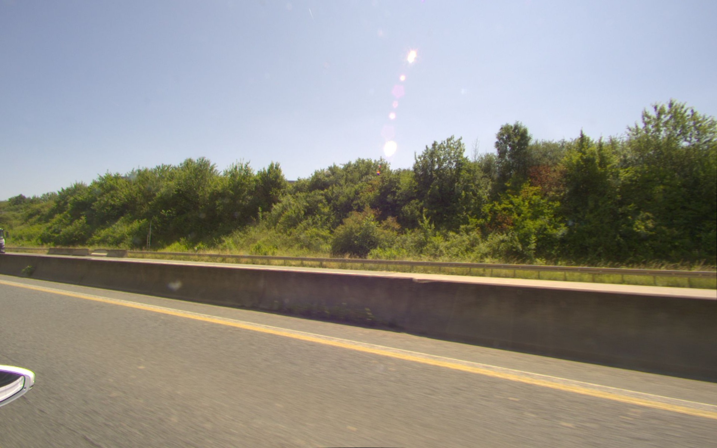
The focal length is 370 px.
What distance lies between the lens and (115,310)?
737cm

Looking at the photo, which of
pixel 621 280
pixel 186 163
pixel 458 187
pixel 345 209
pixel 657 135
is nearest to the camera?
pixel 621 280

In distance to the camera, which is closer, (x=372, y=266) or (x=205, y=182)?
(x=372, y=266)

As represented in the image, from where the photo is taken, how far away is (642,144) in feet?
83.6

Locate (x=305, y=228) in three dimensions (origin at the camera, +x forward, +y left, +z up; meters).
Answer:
(39.69, 5.82, 0.25)

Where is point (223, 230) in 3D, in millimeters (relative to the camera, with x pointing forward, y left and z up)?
(46851, 17314, 101)

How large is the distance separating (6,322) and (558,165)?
32.6 metres

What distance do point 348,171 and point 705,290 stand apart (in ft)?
111

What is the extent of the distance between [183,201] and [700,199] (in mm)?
54447

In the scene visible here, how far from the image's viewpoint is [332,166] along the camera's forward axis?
46.0 meters

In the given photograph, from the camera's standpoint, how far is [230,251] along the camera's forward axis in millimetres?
39325

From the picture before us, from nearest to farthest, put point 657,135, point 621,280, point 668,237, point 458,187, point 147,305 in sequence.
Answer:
point 147,305
point 621,280
point 668,237
point 657,135
point 458,187

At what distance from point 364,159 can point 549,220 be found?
2419 cm

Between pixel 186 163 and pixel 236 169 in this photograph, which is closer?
pixel 236 169

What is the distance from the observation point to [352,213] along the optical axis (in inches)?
1473

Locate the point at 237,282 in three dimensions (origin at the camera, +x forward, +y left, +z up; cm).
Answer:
(819, 272, -110)

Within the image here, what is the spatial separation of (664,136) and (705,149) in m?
3.34

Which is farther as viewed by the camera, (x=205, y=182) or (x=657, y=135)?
(x=205, y=182)

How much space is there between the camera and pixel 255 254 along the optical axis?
111 ft

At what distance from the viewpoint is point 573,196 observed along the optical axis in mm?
26465

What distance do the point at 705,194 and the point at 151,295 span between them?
2965cm

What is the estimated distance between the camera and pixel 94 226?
63.2m

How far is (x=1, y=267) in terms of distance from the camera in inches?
620
